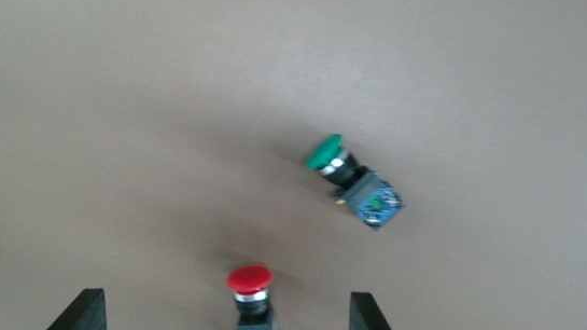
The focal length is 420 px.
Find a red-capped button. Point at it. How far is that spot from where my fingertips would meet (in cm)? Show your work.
Where the fingertips would meet: at (231, 302), depth ≈ 16.4 cm
Red-capped button: at (250, 278), depth ≈ 35.0 cm
Forward = object depth - fingertip depth = 35.0 - 16.4 = 18.6 cm
Right of the fingertips ≈ 0.4 cm
Down from the fingertips ≈ 4.8 cm
Total distance = √(forward² + right² + down²) = √(18.6² + 0.4² + 4.8²) = 19.2 cm
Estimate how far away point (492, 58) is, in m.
0.334
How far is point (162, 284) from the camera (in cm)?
38.8
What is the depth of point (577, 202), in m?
0.337
